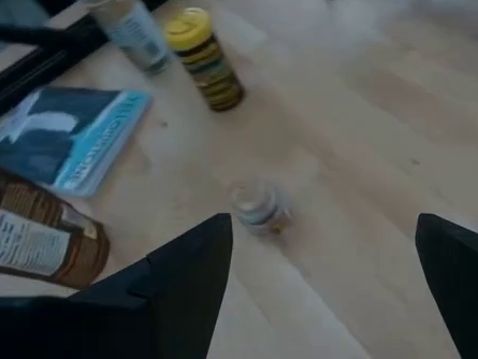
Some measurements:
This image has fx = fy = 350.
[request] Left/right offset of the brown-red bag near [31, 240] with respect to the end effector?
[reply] Left 8.7 inches.
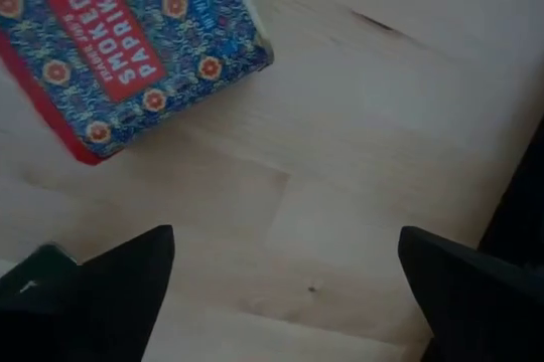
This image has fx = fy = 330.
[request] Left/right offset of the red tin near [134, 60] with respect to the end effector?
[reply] Left 2.0 inches.
